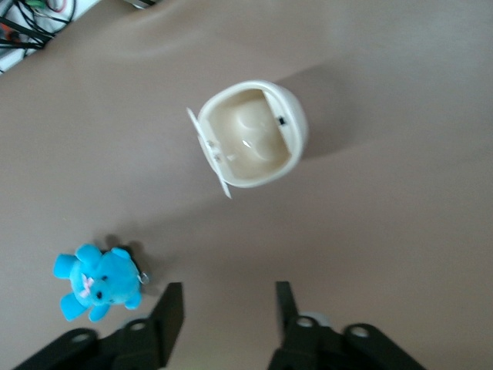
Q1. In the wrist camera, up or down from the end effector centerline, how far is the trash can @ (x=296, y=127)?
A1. 3.8 in up.

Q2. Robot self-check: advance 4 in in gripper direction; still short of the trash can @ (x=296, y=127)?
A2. Yes.

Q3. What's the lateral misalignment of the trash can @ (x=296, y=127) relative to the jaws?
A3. 2.6 in to the right.

